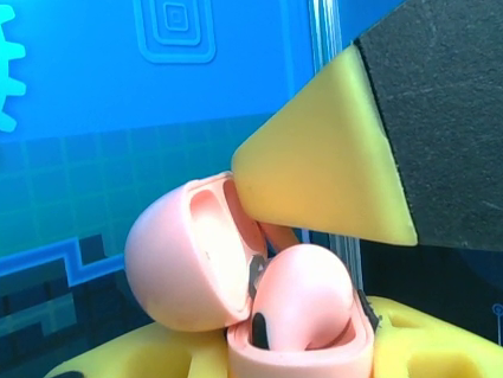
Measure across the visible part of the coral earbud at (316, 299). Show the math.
Real size ≈ 1.5 cm
Opposite edges: (255, 293), (352, 304)
Size in pixels = √((352 − 255)² + (304 − 293)²) = 98 px
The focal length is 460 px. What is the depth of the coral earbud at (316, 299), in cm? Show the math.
Depth = focal length × real size ÷ size in pixels = 460 × 1.5 ÷ 98 = 7.0 cm
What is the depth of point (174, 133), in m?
0.577
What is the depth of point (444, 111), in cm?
7.6
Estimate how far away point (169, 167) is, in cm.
57.1
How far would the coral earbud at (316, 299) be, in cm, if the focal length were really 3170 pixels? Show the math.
Depth = focal length × real size ÷ size in pixels = 3170 × 1.5 ÷ 98 = 48.5 cm
